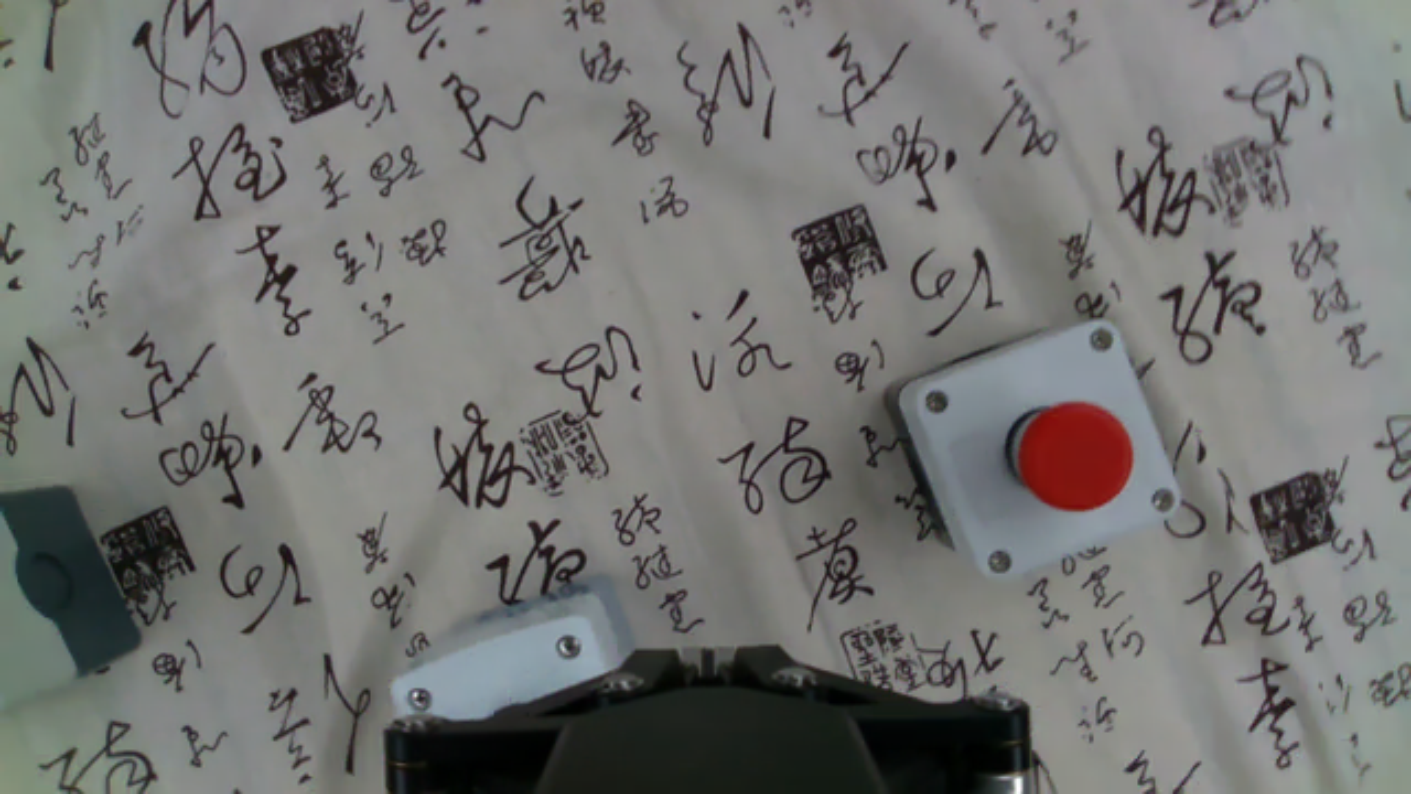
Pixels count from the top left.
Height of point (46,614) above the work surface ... 1.9 inches
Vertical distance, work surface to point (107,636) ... 0.8 inches
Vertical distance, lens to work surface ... 15.8 inches
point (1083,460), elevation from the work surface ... 3.6 inches
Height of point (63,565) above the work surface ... 1.0 inches
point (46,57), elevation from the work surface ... 0.0 inches
